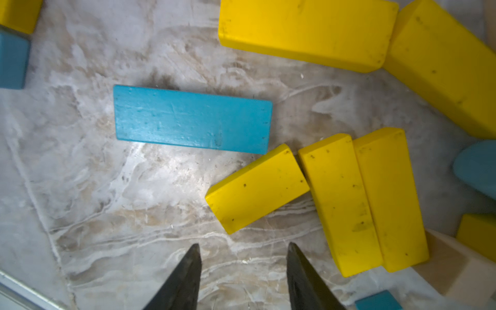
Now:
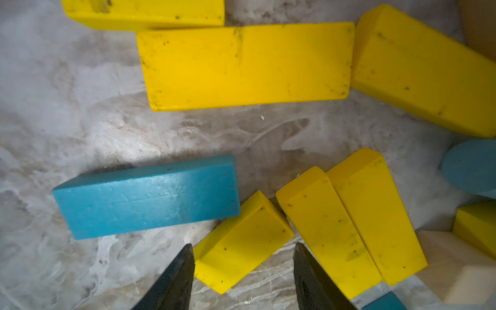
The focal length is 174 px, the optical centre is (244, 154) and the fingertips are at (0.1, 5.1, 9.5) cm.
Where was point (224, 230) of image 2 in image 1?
[246, 169]
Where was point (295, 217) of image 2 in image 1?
[313, 172]
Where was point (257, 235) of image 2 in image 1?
[276, 180]
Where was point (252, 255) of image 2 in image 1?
[268, 199]
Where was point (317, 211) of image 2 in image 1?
[335, 170]
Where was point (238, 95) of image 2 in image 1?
[292, 40]
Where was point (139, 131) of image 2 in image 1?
[195, 60]
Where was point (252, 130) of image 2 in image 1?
[291, 85]
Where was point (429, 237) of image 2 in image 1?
[433, 233]
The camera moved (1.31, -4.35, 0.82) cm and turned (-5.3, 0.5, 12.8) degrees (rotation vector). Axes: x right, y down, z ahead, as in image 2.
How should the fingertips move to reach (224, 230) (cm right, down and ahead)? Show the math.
In image 1: (246, 169)
Lens distortion: small
Without the rotation = (246, 169) rotated by (5.3, -0.5, -12.8) degrees = (246, 152)
Parallax in y = 152 - 230 = -78 px
Pixels from centre = 152 - 154 = -2 px
Depth = (focal length * move down - pixels from centre * move ahead) / parallax = (174 * (-4.35) - (-2) * 0.82) / (-78) = (-756.9 - (-1.64)) / (-78) = -755.26 / (-78) = 9.7 cm
Right of the camera: about -1.1 cm
Down from the camera: about 4.0 cm
Offset = (right, down, depth) - fingertips = (-1.1, 4.0, 9.7) - (0.1, 5.1, 9.5) = (-1.2, -1.1, 0.2) cm
Would closing now pinch that exact spot? maybe
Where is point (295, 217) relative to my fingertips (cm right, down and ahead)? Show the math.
In image 1: (313, 172)
Lens distortion: small
Without the rotation = (313, 172) rotated by (5.3, -0.5, -12.8) degrees = (312, 140)
Parallax in y = 140 - 217 = -77 px
Pixels from centre = 140 - 154 = -14 px
Depth = (focal length * move down - pixels from centre * move ahead) / parallax = (174 * (-4.35) - (-14) * 0.82) / (-77) = (-756.9 - (-11.48)) / (-77) = -745.42 / (-77) = 9.7 cm
Right of the camera: about 2.8 cm
Down from the camera: about 3.3 cm
Offset = (right, down, depth) - fingertips = (2.8, 3.3, 9.7) - (0.1, 5.1, 9.5) = (2.7, -1.8, 0.2) cm
Would closing now pinch that exact spot? maybe
